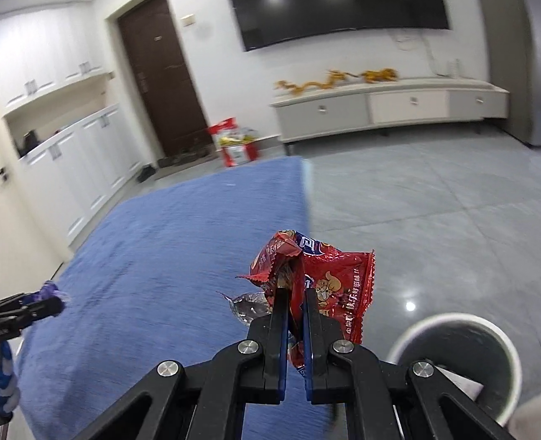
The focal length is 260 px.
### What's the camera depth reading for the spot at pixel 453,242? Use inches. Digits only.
30.1

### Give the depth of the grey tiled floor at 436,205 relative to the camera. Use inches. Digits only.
37.4

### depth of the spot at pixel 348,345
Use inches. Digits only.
2.9

